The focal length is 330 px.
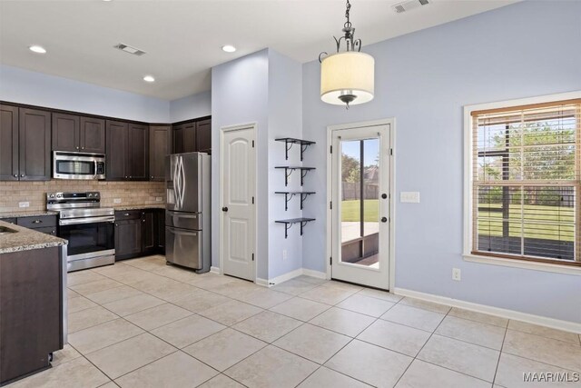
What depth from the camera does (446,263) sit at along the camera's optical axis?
3.54 metres

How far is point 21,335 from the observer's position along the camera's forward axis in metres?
2.22

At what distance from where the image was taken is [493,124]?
10.8 feet

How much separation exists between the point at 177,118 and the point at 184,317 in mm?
4447

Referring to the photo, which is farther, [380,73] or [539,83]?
[380,73]

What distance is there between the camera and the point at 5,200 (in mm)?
4766

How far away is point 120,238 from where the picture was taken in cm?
548

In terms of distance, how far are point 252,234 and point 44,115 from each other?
3.64 meters

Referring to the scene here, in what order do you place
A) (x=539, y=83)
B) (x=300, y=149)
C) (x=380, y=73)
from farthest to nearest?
1. (x=300, y=149)
2. (x=380, y=73)
3. (x=539, y=83)

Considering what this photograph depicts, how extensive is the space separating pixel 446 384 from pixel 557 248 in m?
1.84

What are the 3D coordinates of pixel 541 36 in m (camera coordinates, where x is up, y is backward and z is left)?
(1.45, -3.01, -2.32)

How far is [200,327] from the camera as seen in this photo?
2988 mm

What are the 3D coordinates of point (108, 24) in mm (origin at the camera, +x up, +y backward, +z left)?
(1824, -3521, 1966)

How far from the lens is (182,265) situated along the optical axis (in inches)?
198

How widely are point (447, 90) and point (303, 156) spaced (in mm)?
1990

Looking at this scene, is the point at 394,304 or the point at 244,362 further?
the point at 394,304

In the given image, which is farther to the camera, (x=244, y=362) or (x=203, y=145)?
(x=203, y=145)

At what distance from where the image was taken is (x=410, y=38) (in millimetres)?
3758

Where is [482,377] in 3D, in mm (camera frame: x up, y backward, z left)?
(-1246, -2215, -1304)

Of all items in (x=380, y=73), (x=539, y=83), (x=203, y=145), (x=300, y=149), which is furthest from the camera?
(x=203, y=145)

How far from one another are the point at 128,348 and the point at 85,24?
331 cm

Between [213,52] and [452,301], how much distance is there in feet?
13.5

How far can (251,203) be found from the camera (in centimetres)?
439
